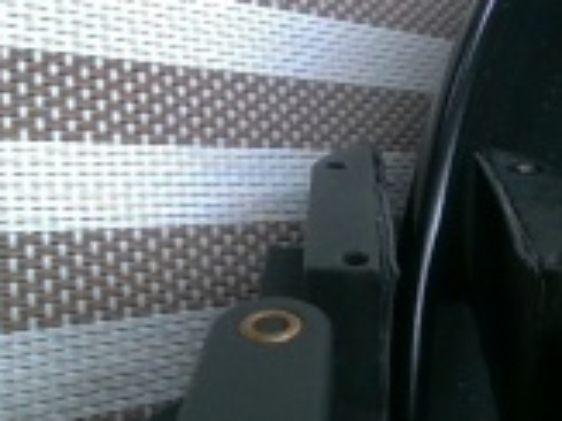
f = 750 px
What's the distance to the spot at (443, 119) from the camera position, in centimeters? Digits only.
9.3
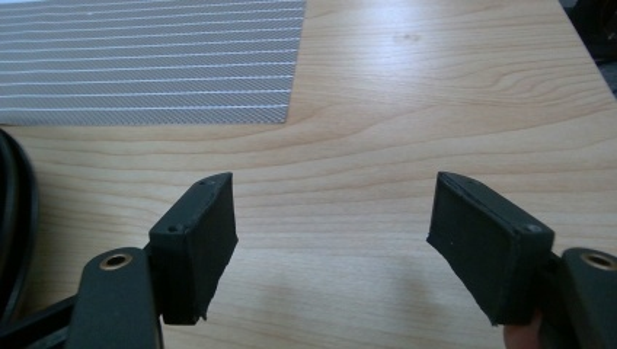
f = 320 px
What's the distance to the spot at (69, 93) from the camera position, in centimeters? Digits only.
21.2
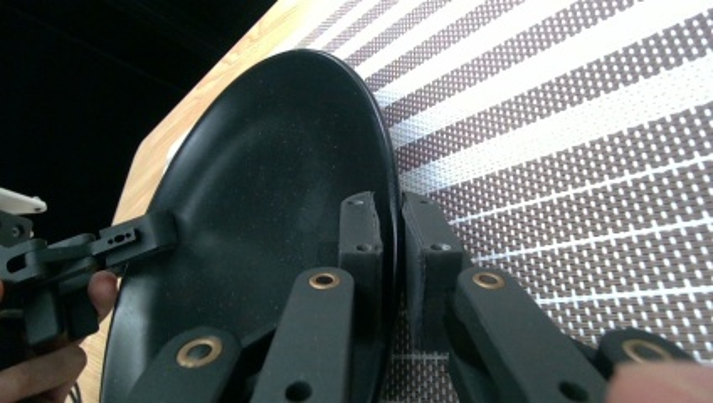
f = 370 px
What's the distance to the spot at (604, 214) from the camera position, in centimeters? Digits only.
8.6
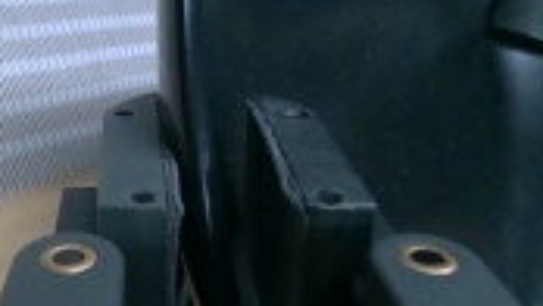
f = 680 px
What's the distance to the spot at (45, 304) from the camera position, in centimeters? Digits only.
6.2
